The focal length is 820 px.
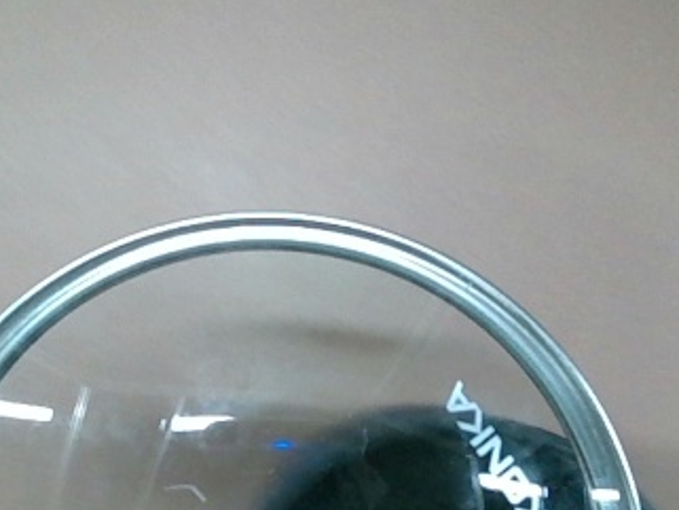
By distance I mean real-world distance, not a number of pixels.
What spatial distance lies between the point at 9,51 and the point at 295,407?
0.19m

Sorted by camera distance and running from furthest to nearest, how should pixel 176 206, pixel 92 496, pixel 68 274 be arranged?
pixel 176 206, pixel 92 496, pixel 68 274

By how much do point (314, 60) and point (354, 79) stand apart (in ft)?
0.06

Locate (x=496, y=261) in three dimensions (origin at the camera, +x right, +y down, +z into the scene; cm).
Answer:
(6.7, 0.3, 35.5)

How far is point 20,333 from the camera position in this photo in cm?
18.8

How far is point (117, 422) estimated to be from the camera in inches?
13.08

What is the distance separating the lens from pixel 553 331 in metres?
0.35

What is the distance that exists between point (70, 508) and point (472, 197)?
21.3cm

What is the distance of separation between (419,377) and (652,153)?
5.49 inches

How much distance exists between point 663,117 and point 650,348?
99 millimetres

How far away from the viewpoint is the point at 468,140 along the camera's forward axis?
358mm

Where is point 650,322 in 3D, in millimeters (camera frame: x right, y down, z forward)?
(134, 30, 356)

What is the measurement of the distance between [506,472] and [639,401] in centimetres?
11.1

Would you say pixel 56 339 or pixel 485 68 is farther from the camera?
pixel 485 68

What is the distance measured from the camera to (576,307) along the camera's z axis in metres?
0.35

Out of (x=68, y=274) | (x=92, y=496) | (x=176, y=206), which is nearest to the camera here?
(x=68, y=274)

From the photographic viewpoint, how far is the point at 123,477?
1.079 ft

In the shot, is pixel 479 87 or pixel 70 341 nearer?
pixel 70 341

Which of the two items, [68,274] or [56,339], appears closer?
[68,274]

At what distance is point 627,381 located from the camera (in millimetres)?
354

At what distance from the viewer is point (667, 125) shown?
36.1 cm

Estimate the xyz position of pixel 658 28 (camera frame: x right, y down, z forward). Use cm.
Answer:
(13.5, -9.5, 36.4)

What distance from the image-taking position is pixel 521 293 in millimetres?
355
